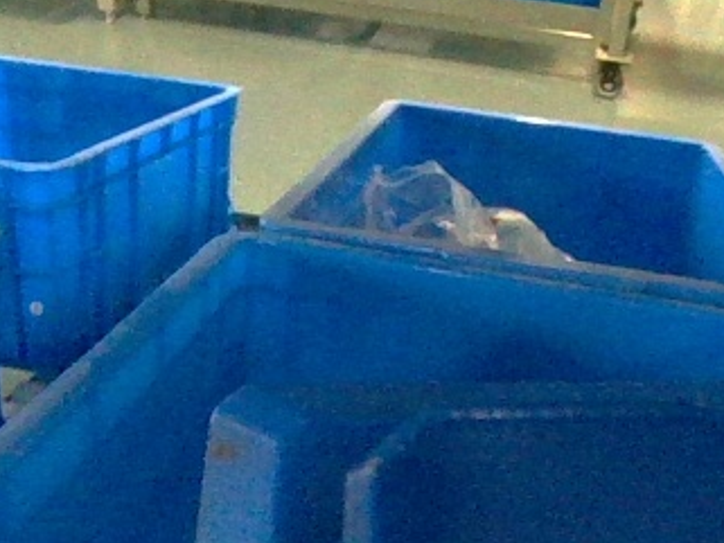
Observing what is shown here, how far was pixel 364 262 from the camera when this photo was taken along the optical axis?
0.54m

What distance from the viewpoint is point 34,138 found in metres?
1.07

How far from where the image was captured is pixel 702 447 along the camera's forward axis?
67 millimetres

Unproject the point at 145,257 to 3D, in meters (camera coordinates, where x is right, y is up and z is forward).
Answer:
(-0.188, 0.010, 0.811)

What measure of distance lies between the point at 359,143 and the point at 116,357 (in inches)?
17.67

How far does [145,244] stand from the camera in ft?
2.65

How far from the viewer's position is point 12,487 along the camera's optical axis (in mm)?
305

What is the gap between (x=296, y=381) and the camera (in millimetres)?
551

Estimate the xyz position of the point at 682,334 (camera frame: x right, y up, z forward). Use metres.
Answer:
(0.182, -0.036, 0.509)

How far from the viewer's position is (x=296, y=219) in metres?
0.60

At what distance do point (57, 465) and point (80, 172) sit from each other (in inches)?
14.85

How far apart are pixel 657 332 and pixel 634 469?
0.47m

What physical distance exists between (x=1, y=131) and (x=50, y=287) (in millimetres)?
477

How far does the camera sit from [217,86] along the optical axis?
1.03 meters

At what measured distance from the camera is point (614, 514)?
0.06 metres

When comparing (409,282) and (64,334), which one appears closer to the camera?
(409,282)

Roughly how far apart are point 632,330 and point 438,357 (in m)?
0.11

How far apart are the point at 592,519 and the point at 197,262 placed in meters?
0.45

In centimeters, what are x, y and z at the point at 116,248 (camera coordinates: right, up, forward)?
(-19.6, 1.6, 74.9)
